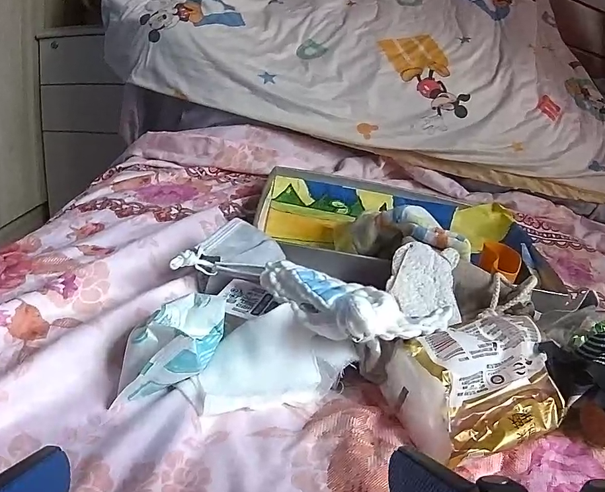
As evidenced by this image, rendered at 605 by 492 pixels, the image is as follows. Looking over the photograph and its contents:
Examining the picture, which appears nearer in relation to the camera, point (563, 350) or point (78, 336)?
point (78, 336)

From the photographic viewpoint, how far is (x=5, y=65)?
100.7cm

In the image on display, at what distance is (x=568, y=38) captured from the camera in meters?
1.33

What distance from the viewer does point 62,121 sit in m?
1.19

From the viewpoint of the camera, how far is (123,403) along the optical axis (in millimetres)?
300

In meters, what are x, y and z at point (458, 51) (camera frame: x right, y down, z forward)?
(0.287, -0.357, 0.815)

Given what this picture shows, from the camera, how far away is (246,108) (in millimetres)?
779

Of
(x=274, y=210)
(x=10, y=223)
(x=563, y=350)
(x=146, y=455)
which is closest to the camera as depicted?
(x=146, y=455)

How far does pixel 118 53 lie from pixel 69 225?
0.47m

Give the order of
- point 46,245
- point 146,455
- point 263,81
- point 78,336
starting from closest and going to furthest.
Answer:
1. point 146,455
2. point 78,336
3. point 46,245
4. point 263,81

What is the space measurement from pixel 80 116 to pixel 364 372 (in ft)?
3.66

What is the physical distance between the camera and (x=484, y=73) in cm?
79.8

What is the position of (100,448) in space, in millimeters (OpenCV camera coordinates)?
(-121, 120, 262)

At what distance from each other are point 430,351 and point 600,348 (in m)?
0.17

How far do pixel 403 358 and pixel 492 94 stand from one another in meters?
0.63

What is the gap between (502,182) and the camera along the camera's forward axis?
0.80 meters

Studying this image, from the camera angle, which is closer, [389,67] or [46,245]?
[46,245]

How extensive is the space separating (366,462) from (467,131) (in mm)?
639

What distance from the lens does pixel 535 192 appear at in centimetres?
79.4

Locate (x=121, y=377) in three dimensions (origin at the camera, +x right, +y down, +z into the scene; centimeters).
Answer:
(-12.2, 8.8, 31.0)

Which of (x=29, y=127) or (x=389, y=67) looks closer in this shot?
(x=389, y=67)

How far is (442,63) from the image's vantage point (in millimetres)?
800

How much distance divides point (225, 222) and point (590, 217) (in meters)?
0.65
